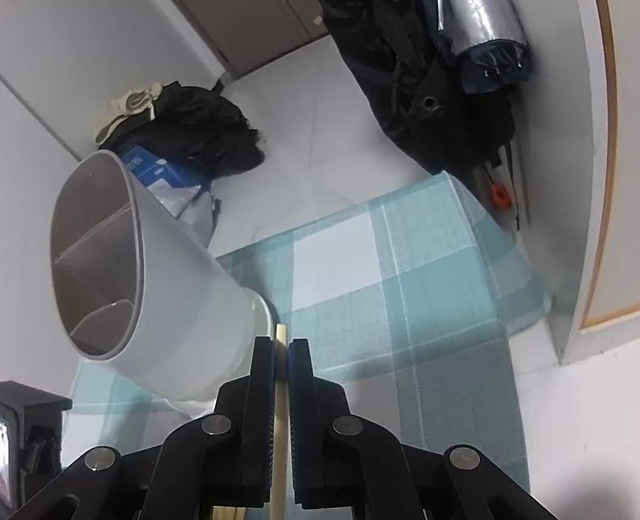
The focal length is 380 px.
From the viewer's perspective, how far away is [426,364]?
0.211 m

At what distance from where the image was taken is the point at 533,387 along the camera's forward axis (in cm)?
51.8

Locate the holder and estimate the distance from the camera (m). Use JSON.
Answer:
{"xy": [175, 311], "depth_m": 0.202}

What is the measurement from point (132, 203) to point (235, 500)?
0.562ft

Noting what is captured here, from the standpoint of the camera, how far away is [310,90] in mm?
1619

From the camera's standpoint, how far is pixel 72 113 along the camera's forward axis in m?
1.172

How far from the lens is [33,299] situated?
2.971 feet

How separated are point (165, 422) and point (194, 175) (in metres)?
1.197

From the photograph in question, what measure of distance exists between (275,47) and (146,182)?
149.3 centimetres

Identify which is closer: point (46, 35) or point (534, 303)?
point (534, 303)

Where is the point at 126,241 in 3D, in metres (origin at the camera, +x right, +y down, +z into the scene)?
(-0.119, -0.011, 0.210)

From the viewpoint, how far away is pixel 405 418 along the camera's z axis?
0.645ft

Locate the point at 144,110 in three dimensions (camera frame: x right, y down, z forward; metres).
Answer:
(-0.613, -0.534, 1.157)

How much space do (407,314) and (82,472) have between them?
0.210 meters

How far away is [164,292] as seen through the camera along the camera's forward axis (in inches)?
7.67

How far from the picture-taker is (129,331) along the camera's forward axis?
0.183 metres

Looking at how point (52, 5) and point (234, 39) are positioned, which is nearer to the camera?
point (52, 5)

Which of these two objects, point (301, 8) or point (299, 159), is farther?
point (301, 8)
